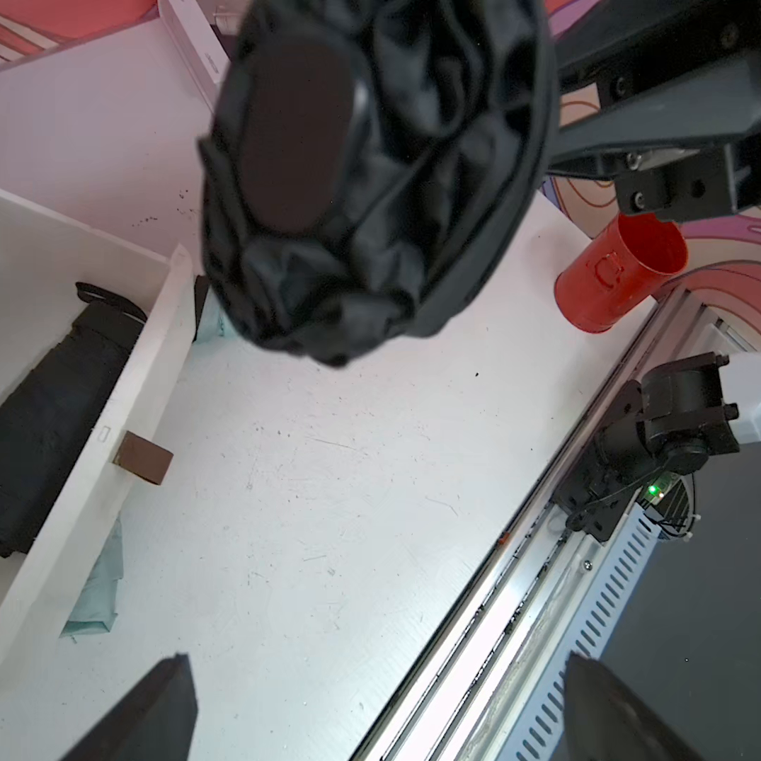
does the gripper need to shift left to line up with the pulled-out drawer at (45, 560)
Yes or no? Yes
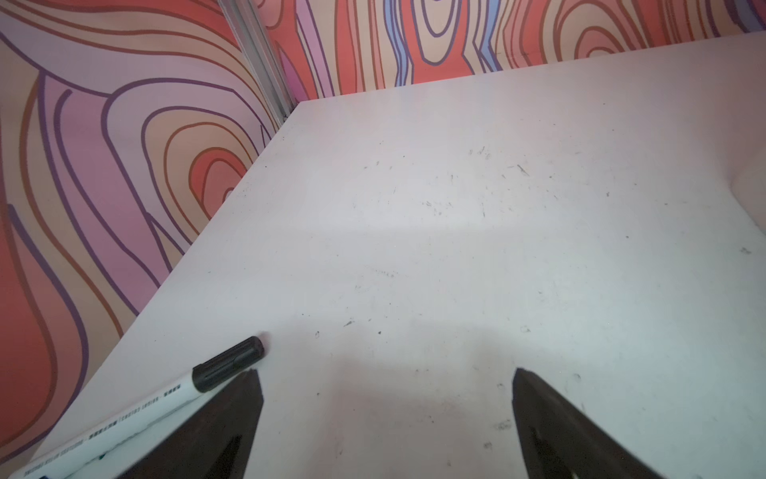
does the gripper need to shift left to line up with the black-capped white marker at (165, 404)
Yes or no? Yes
